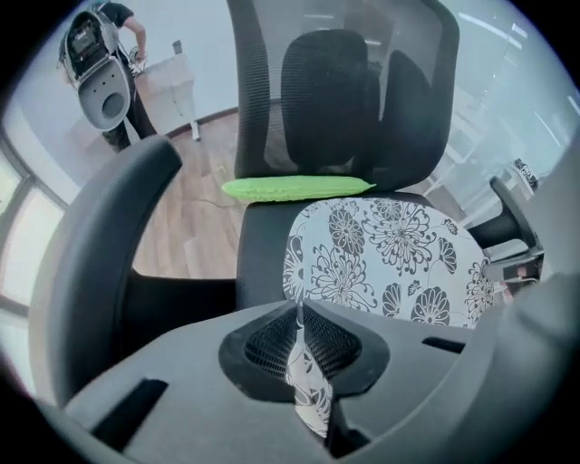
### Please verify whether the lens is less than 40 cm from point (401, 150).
yes

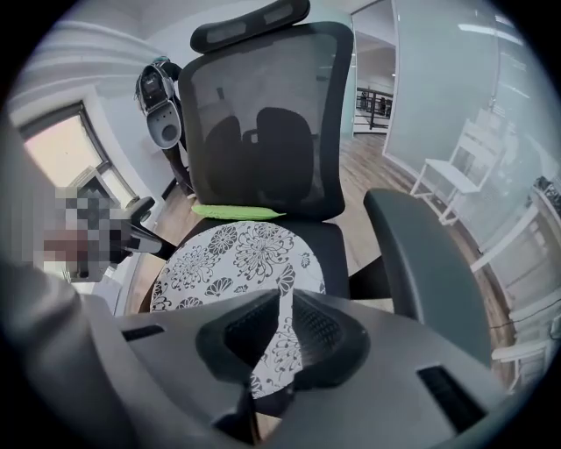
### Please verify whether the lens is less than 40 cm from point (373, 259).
no

